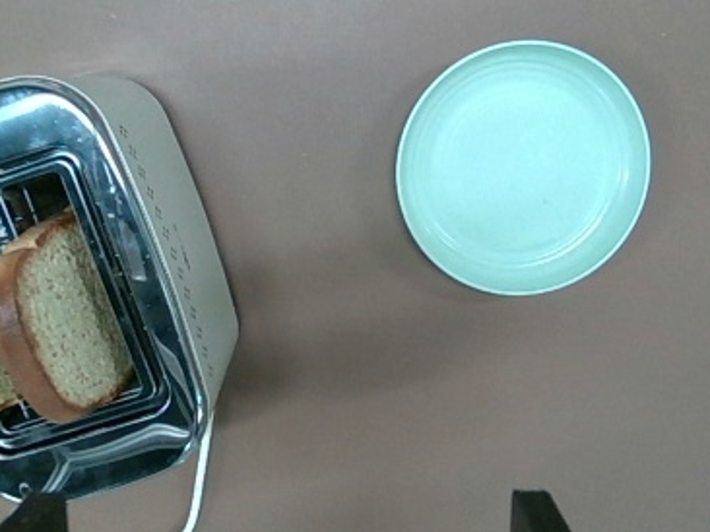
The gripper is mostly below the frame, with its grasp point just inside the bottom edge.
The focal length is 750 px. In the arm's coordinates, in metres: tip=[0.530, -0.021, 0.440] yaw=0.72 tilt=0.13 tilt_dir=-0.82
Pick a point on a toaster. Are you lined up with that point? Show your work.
Toaster: at (171, 233)
Where the gripper would land: (323, 180)
Offset right in the picture ≈ -0.093 m
Offset up in the picture ≈ -0.010 m
Picture right, in the arm's axes = (cos(yaw), sin(yaw)) = (cos(0.72), sin(0.72)) = (0.752, 0.659)
Picture up, in the arm's axes = (-sin(yaw), cos(yaw)) = (-0.659, 0.752)
Move = offset right * picture right + offset up * picture up = -0.093 * (0.752, 0.659) + (-0.010) * (-0.659, 0.752) = (-0.063, -0.069) m
New position = tip + move = (0.530, -0.021) + (-0.063, -0.069) = (0.467, -0.090) m
Length of the move = sqrt((-0.063)^2 + (-0.069)^2) = 0.093 m
Lined up (within 0.02 m)? 0.093 >= 0.02, so no
